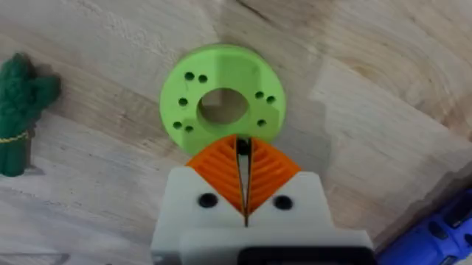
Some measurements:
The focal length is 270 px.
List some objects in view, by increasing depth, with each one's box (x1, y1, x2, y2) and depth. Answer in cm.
1. green broccoli toy: [0, 54, 60, 177], 17.3 cm
2. green ring with holes: [160, 45, 286, 155], 17.4 cm
3. blue toy car: [378, 189, 472, 265], 24.4 cm

